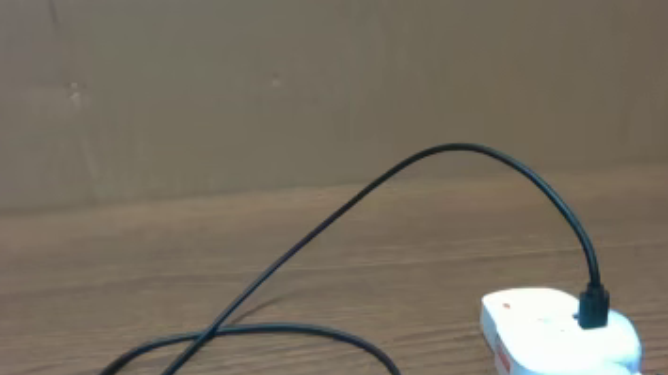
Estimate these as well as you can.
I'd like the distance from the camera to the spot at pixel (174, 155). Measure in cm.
61.1

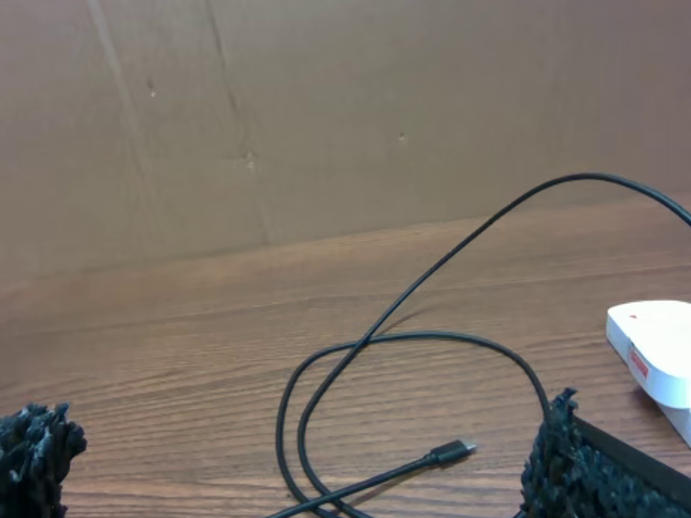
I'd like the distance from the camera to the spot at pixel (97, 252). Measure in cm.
67.7

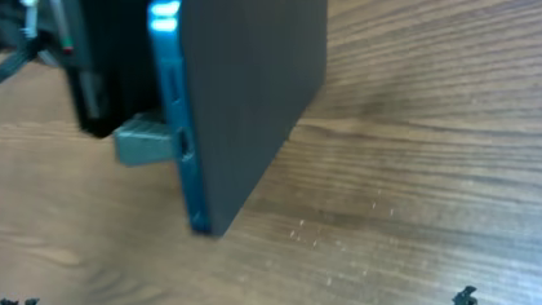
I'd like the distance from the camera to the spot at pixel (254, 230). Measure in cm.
32.6

